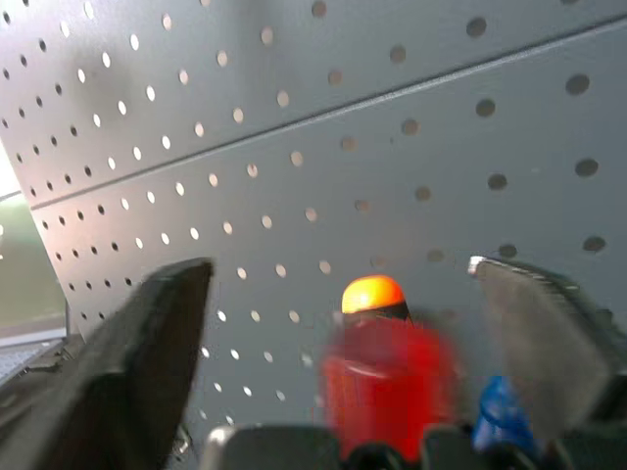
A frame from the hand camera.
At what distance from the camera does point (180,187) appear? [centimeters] It's roughly 21.6 centimeters from the lens.
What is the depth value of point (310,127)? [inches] The camera is 6.8 inches from point (310,127).
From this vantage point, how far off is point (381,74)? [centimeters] 15.3 centimeters.
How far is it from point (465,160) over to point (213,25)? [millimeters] Around 130 millimeters.
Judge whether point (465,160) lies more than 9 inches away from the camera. no
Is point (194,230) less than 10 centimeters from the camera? no
